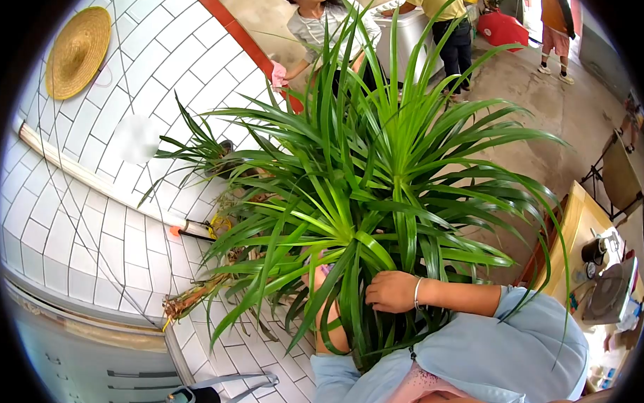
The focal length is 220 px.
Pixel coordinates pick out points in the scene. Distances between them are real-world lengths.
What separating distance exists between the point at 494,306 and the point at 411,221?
243mm

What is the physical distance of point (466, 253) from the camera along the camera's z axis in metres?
0.391

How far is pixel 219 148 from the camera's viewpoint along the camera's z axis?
3.133ft

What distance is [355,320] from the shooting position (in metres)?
0.311

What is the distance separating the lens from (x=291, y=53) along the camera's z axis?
1.385 meters

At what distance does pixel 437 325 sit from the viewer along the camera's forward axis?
336mm

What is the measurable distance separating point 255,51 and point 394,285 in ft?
4.120

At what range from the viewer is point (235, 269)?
432 mm

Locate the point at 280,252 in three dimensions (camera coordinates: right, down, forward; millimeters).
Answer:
(-75, 90, 372)

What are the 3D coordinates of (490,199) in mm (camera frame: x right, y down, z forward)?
(339, -12, 341)

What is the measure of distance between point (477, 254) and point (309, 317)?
0.383 meters

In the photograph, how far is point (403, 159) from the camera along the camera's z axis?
0.492 meters

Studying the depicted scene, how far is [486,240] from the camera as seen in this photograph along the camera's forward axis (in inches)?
46.08

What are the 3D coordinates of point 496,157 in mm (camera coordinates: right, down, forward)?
(1499, -416, 1403)

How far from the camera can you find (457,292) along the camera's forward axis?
0.304 meters

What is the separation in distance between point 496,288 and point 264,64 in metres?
1.376

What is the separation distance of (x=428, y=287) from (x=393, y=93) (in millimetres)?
403
